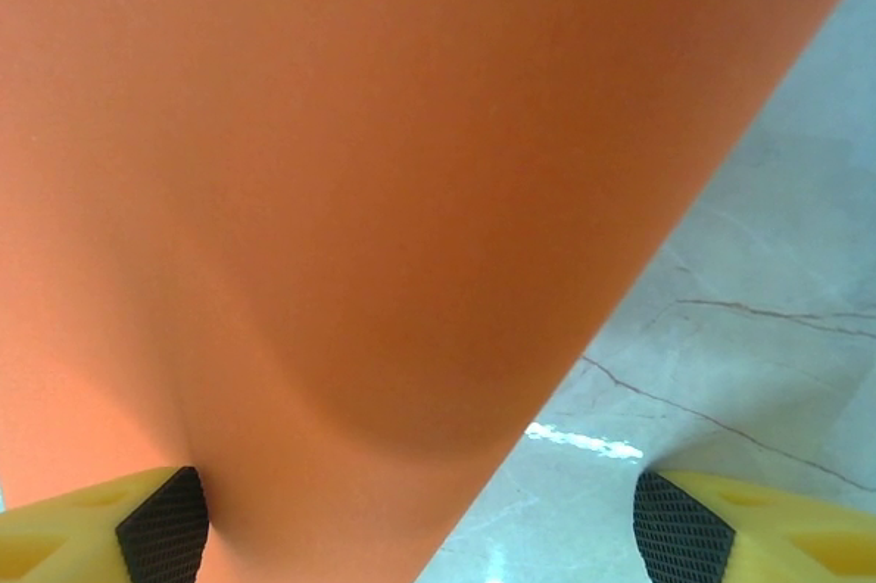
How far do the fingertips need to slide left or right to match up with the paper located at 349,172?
left 0.9 centimeters
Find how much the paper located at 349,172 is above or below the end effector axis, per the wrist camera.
up 5.4 centimeters
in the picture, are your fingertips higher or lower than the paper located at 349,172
lower
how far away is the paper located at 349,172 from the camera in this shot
about 6.7 centimeters
